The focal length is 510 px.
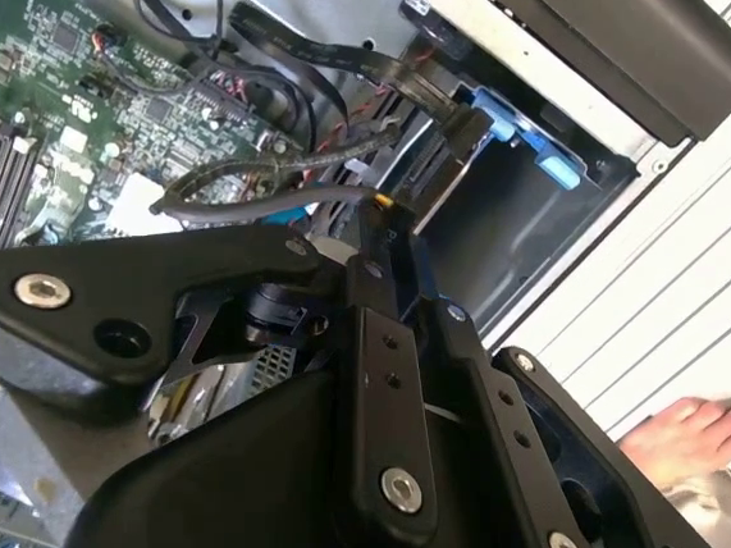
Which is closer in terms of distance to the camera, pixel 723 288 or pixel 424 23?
pixel 424 23

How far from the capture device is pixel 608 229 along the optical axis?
7.16 inches

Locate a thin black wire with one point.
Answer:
(265, 204)

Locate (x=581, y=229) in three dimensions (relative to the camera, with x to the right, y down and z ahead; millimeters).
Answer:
(80, -16, 186)

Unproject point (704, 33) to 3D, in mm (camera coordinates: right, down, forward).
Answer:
(102, -72, 149)

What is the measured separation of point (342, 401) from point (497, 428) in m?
0.027

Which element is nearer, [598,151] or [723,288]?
[598,151]

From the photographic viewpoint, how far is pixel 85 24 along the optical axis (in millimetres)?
280

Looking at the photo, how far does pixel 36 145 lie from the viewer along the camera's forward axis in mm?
309

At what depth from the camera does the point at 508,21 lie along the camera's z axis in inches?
5.69

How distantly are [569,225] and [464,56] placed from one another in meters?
0.075

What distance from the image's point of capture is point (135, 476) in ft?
0.195

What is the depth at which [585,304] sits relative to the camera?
0.392 m

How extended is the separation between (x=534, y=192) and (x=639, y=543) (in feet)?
0.574

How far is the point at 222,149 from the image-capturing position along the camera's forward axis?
313 mm

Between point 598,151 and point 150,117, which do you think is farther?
point 150,117

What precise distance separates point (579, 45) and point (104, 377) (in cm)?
15.1

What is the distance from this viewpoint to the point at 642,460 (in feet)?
2.048
